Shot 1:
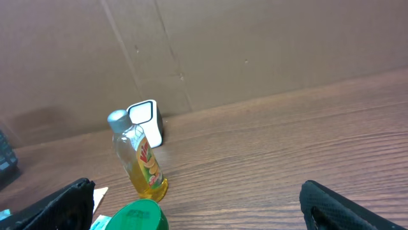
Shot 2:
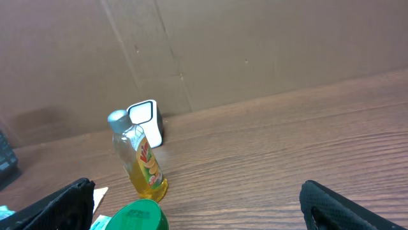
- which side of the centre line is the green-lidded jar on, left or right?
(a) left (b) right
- a
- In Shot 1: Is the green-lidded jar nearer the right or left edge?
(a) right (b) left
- b
